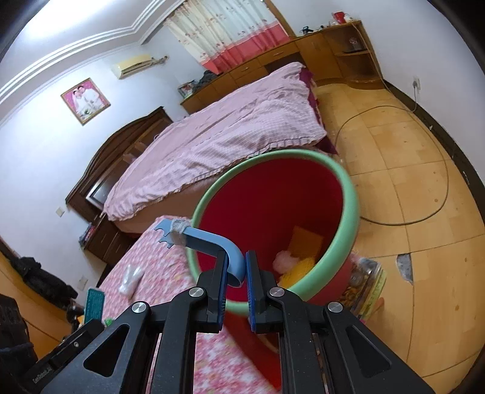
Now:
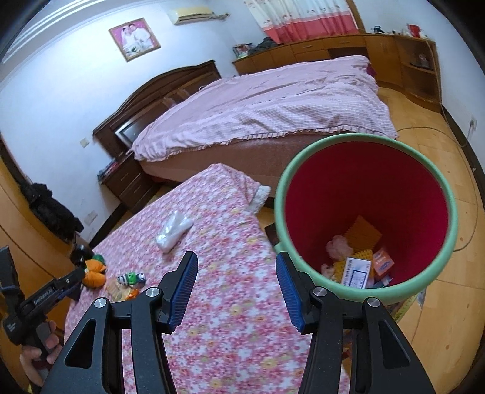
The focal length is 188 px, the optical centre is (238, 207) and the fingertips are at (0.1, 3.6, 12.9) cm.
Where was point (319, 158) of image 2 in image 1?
[233, 185]
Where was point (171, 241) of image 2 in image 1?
[129, 289]
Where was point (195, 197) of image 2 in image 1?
[145, 249]
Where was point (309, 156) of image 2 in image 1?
[221, 187]
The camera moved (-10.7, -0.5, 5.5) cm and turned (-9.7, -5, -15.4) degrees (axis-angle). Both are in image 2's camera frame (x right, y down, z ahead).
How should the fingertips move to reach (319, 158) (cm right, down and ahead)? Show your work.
In image 1: (233, 185)
Lens distortion: too large to triangulate
Depth: about 26.2 cm
Right of the camera: about 12.4 cm
Down from the camera: about -7.5 cm
From the fingertips = (right, down, depth) - fingertips = (12.4, -7.5, 26.2) - (0.1, 3.6, 12.9) = (12.3, -11.1, 13.3) cm
Between the fingers? no
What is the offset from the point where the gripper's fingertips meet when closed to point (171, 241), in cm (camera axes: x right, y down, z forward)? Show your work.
In image 1: (129, 289)
Lens distortion: too large to triangulate
Depth: about 27.5 cm
Right of the camera: about -10.4 cm
Down from the camera: about 5.3 cm
From the fingertips = (right, down, depth) - fingertips = (-10.4, 5.3, 27.5) - (0.1, 3.6, 12.9) = (-10.5, 1.7, 14.6) cm
Between the fingers? no
